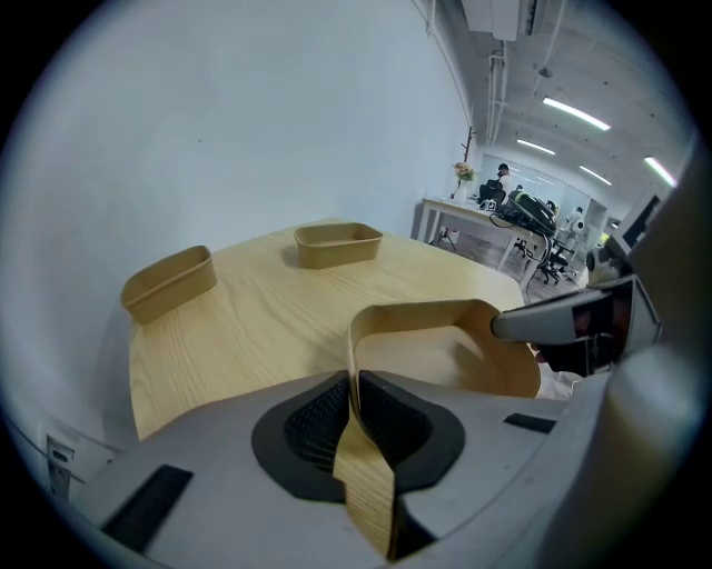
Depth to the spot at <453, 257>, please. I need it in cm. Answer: 38.0 cm
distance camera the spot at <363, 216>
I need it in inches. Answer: 28.6 in
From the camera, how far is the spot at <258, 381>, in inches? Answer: 5.1 in
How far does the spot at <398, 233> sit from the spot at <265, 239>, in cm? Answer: 92.5 cm
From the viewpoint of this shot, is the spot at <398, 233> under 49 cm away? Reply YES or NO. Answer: NO
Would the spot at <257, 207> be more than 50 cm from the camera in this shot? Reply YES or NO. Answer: NO
